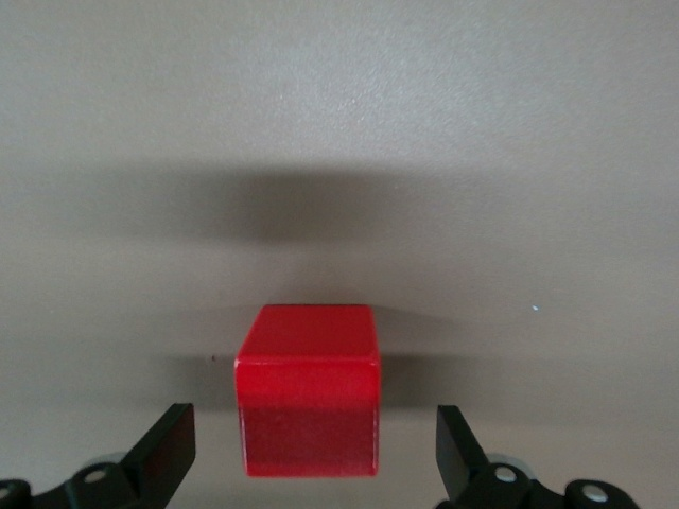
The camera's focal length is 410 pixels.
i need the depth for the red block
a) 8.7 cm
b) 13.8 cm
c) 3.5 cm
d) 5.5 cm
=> b
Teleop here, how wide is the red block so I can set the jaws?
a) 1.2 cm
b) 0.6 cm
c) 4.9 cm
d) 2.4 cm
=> c
